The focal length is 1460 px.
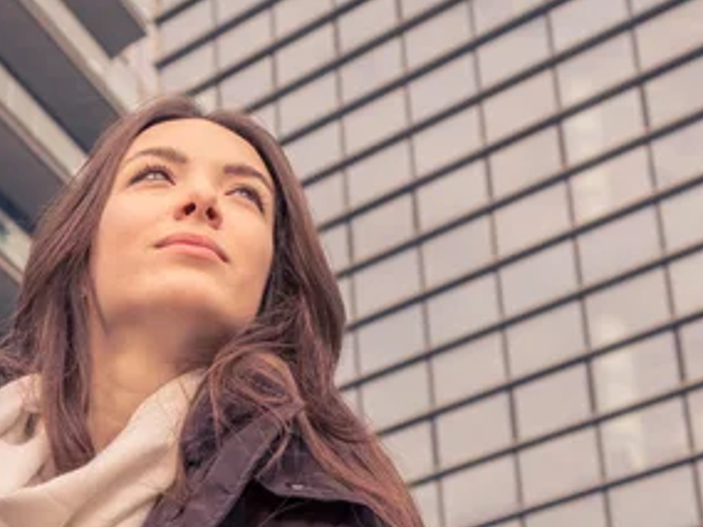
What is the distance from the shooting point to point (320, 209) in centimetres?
2954

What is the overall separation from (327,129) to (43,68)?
585 cm

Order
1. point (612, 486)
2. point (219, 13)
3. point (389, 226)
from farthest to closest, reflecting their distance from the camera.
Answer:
point (219, 13), point (389, 226), point (612, 486)

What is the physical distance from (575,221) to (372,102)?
592 centimetres

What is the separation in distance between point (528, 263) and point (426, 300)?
2.19 m

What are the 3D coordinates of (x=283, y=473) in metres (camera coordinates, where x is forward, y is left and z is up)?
(2.13, 0.10, -0.31)

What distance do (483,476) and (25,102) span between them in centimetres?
1034

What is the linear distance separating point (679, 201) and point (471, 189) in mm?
4323

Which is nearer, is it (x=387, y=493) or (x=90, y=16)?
(x=387, y=493)

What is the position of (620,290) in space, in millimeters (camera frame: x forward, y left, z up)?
(24324, -4486, -455)

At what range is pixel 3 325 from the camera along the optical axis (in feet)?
10.6

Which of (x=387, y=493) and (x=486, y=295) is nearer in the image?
(x=387, y=493)

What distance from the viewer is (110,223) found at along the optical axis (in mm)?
2575

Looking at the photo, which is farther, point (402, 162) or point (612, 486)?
point (402, 162)

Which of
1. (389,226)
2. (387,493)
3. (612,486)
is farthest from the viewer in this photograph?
(389,226)

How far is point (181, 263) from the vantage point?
8.09ft

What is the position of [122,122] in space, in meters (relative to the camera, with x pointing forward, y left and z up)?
(2.87, 0.45, 0.27)

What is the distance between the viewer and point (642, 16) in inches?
1022

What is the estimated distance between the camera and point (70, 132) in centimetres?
3046

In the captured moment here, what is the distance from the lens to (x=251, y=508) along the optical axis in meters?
2.15

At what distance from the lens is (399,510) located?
2165 mm

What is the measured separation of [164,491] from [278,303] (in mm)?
652

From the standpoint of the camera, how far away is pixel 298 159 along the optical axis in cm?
3050
